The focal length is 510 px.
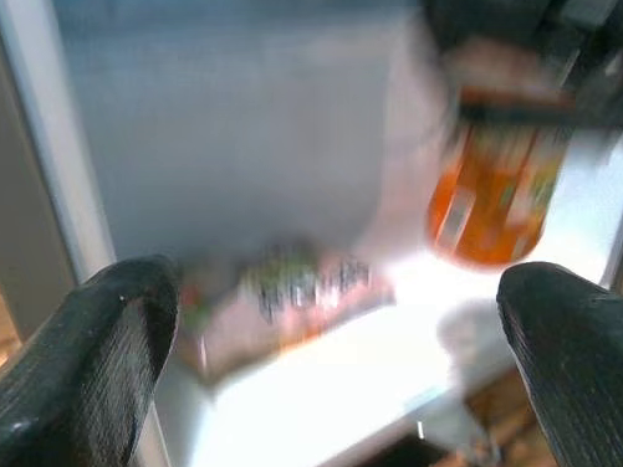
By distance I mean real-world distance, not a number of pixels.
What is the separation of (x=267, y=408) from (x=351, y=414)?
1.96 inches

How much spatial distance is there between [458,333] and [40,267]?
0.29 metres

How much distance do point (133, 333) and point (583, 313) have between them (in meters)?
0.07

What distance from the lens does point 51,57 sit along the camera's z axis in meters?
0.13

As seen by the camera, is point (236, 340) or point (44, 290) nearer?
point (44, 290)

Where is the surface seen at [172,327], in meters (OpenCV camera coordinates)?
(-0.026, 0.018, 0.096)

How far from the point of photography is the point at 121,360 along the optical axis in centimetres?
7.3

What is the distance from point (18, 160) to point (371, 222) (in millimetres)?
358

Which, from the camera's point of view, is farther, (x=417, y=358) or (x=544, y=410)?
(x=417, y=358)

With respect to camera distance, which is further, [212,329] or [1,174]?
[212,329]

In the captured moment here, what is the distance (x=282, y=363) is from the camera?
32.3 centimetres

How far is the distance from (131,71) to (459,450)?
320 millimetres

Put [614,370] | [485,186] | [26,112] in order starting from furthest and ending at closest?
[485,186], [26,112], [614,370]

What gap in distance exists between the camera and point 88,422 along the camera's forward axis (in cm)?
6.4

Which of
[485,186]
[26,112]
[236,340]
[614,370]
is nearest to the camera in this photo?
[614,370]

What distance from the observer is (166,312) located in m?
0.09

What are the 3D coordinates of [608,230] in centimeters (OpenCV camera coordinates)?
(22.4, -0.2, 38.4)

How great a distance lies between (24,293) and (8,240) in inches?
0.73

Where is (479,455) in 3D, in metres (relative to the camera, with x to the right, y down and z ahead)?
(0.105, 0.139, 0.320)

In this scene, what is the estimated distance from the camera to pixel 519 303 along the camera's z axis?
0.310 ft

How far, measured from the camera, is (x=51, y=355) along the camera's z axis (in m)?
0.06

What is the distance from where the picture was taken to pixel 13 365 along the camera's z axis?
0.206 ft

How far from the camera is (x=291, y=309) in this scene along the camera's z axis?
13.28 inches
